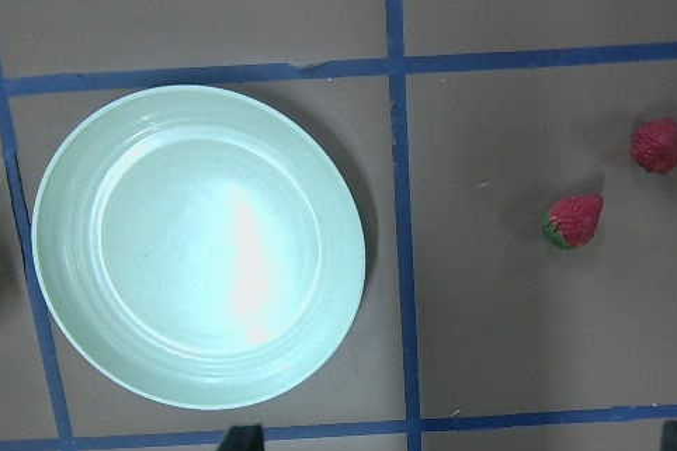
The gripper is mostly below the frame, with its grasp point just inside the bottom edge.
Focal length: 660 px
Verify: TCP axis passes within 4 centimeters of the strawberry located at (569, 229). no
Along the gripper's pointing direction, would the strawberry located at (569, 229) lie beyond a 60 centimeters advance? no
